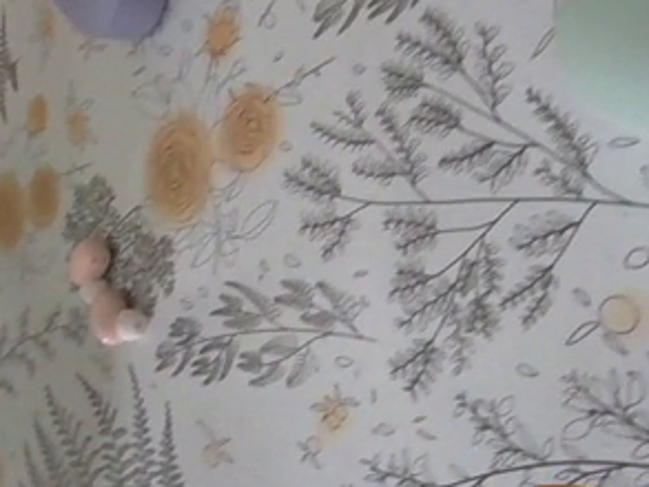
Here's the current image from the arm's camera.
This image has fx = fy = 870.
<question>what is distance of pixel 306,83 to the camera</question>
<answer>0.273 meters</answer>
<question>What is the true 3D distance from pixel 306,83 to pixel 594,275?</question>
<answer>0.110 meters</answer>
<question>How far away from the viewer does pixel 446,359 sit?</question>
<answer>0.238 meters</answer>
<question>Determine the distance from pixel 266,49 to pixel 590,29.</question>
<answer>0.130 meters</answer>
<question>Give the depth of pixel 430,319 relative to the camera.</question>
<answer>0.242 meters</answer>
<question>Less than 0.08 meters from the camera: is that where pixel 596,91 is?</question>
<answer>no</answer>
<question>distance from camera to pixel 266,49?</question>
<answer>0.286 meters</answer>
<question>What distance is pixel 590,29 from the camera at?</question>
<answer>0.180 meters</answer>
